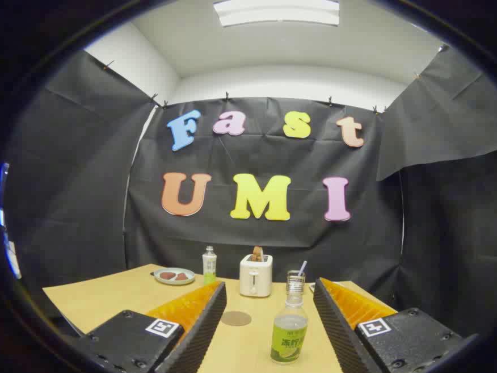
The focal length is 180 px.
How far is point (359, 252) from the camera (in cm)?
92.7
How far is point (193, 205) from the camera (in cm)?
99.1
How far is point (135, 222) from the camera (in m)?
0.955
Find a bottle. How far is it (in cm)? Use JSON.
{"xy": [289, 331], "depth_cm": 22.2}
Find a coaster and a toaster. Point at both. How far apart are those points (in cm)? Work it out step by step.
Coaster: at (236, 318), depth ≈ 43.2 cm
Toaster: at (256, 275), depth ≈ 62.3 cm
Difference across the image ≈ 10.3 cm
Depth difference = 62.3 - 43.2 = 19.1 cm
Total distance = sqrt(difference across the image^2 + depth difference^2) = sqrt(10.3^2 + 19.1^2) = 21.7 cm
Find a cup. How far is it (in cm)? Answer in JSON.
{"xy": [295, 281], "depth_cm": 67.9}
